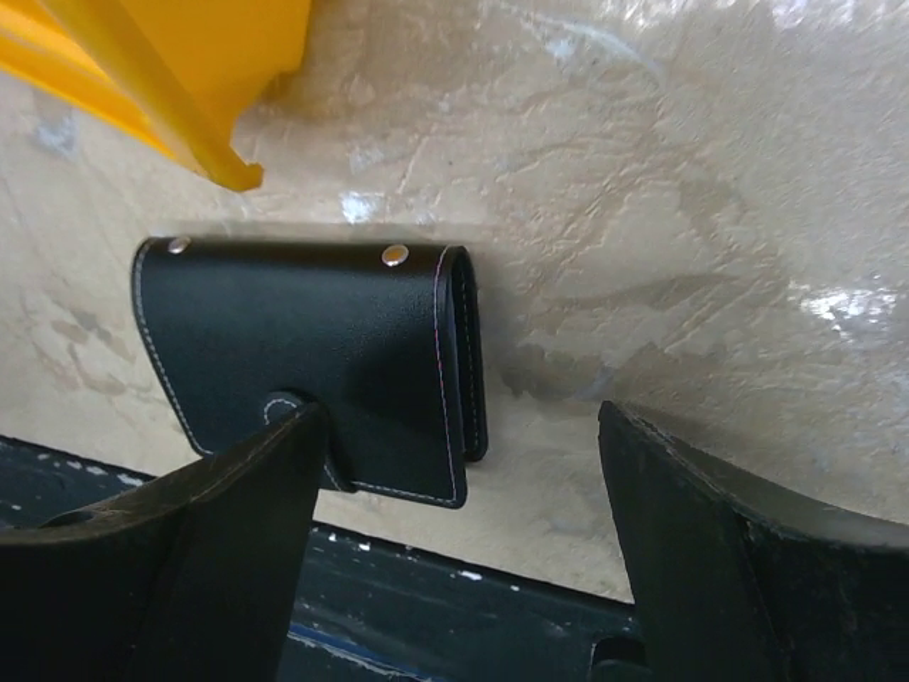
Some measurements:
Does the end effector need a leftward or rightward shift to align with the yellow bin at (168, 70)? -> From the hand's current position, the yellow bin at (168, 70) is to the left.
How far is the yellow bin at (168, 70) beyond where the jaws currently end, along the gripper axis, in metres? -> The yellow bin at (168, 70) lies ahead of the gripper tips, along the gripper axis, by 0.014 m.
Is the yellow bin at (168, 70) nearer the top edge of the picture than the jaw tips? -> Yes.
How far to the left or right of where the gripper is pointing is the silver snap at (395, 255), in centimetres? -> Taken left-right from the claw, the silver snap at (395, 255) is located 1.6 cm to the left.
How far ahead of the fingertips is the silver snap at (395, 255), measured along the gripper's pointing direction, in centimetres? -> Depth-wise, along the approach, the silver snap at (395, 255) lies in front of the fingers by 2.6 cm.
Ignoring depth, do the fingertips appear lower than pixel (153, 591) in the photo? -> No.
